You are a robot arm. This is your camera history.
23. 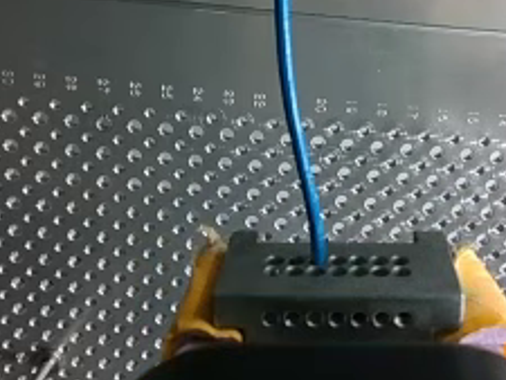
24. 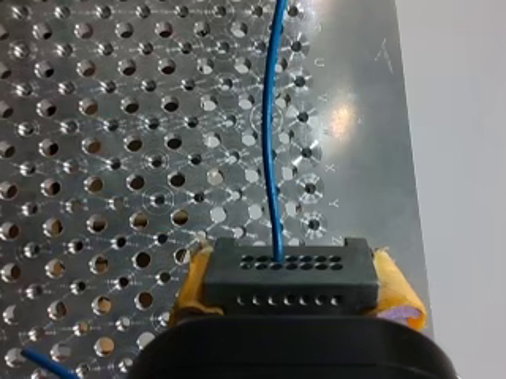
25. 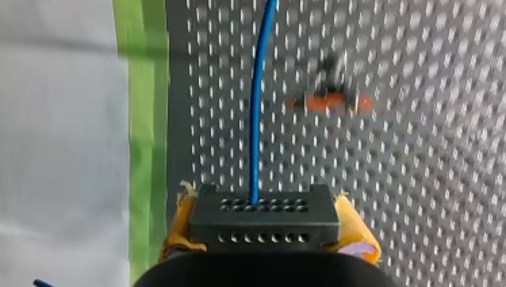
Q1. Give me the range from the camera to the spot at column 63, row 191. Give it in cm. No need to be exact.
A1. 46 cm

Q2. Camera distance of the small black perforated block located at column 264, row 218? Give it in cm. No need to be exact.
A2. 12 cm

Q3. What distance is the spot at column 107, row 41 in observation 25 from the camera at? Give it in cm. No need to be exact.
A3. 39 cm

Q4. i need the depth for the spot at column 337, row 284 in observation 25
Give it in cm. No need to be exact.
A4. 8 cm

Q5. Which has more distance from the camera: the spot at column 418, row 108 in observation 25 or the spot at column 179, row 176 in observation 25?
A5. the spot at column 179, row 176 in observation 25

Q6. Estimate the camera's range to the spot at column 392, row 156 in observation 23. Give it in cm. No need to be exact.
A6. 44 cm

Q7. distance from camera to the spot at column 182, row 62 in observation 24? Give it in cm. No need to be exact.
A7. 26 cm

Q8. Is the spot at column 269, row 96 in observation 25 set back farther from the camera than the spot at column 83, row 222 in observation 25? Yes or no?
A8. no

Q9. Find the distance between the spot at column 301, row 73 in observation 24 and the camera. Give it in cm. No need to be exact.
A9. 26 cm

